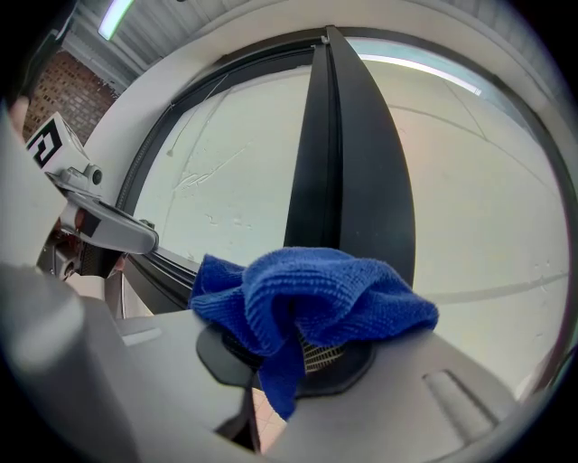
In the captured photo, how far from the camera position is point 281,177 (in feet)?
0.792

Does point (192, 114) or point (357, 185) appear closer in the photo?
point (357, 185)

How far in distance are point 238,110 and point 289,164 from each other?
323 millimetres

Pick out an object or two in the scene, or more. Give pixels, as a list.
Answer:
- blue cloth (316, 290)

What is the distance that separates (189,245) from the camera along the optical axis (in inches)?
10.70

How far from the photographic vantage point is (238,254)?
231 millimetres

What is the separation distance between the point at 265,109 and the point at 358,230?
0.412 metres

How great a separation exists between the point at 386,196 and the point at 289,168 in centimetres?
18.6

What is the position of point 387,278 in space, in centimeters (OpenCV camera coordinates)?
(5.3, 2.7, 6.0)

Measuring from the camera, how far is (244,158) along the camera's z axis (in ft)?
0.917

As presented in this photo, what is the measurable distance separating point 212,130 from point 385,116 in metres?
0.477

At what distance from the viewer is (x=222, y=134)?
1.092ft

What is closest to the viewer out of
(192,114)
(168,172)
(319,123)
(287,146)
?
(319,123)

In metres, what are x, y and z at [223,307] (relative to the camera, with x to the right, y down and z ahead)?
(-0.034, 0.041, 0.061)

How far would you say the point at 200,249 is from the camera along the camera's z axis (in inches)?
10.22

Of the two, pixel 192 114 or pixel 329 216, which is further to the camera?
pixel 192 114

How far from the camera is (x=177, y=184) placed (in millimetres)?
342

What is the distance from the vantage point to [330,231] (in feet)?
0.357
